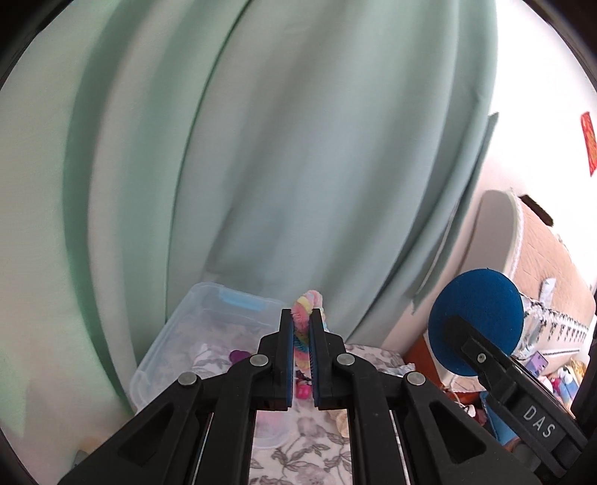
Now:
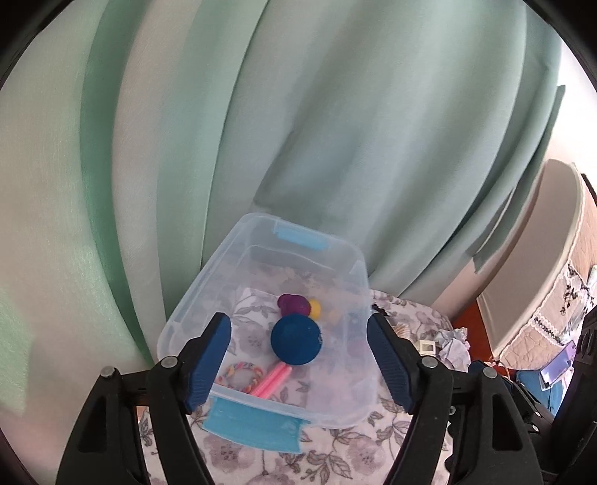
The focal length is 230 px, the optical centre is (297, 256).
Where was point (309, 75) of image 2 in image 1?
[239, 160]
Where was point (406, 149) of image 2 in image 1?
[328, 217]
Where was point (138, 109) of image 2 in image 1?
[102, 217]
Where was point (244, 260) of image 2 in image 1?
[199, 321]
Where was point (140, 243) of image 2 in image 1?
[113, 312]
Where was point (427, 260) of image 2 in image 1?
[364, 309]
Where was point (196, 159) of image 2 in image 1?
[153, 240]
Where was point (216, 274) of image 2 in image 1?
[172, 335]
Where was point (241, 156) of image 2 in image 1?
[189, 234]
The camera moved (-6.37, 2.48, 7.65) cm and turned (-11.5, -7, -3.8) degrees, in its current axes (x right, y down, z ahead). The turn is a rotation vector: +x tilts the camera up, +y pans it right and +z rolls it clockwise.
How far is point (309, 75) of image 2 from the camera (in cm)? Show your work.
In image 1: (239, 160)
Lens distortion: too large to triangulate
Estimated depth ≈ 26.7 cm
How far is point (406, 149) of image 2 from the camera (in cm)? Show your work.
In image 1: (328, 217)
Lens distortion: too large to triangulate
Estimated depth ≈ 32.1 cm
